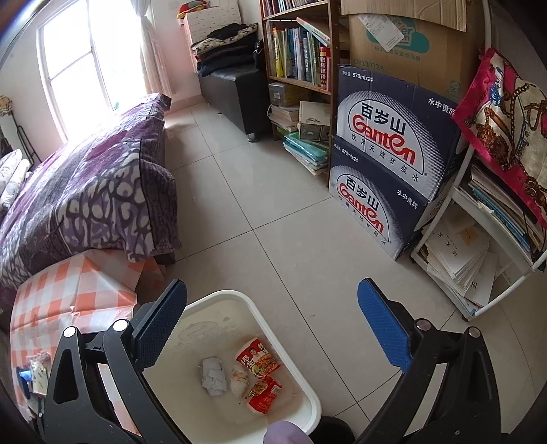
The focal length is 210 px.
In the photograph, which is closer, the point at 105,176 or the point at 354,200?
the point at 105,176

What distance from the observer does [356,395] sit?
33.5cm

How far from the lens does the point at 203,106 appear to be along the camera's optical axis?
1.830 metres

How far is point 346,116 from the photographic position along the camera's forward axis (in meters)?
0.523

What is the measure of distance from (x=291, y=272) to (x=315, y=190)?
1.168 ft

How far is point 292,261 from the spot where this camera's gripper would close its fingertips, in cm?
47.8

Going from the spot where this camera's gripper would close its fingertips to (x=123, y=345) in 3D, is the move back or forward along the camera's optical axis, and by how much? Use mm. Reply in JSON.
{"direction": "back", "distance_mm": 78}

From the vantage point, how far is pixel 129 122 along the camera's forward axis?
2.160 ft

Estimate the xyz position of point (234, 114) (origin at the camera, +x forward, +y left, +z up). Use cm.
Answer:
(107.5, 22.6, 62.0)

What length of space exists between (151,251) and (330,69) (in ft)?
2.251

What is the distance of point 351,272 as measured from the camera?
556 millimetres

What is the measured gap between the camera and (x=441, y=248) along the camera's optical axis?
0.434 meters

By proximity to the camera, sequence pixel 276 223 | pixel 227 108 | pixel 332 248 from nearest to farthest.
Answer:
1. pixel 332 248
2. pixel 276 223
3. pixel 227 108

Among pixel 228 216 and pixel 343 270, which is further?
pixel 228 216

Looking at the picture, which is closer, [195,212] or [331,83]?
[331,83]

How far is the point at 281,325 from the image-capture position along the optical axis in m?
0.478

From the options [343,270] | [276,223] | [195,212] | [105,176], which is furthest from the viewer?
[195,212]

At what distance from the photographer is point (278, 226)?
2.269 feet

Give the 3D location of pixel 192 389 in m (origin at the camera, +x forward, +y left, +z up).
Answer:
(0.317, 0.171, -0.353)

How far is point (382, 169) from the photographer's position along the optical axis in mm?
475

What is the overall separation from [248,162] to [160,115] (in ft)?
1.688

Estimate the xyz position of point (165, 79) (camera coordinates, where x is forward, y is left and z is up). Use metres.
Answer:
(1.558, 1.092, 1.459)

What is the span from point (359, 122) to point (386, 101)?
4.63 inches

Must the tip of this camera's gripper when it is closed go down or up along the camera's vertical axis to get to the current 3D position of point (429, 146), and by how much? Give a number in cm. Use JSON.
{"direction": "up", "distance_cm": 19.5}

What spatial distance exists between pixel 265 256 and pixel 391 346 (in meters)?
0.559

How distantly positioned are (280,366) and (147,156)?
23.86 inches

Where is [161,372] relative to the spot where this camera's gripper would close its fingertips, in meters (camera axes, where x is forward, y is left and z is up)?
(0.132, 0.197, -0.226)
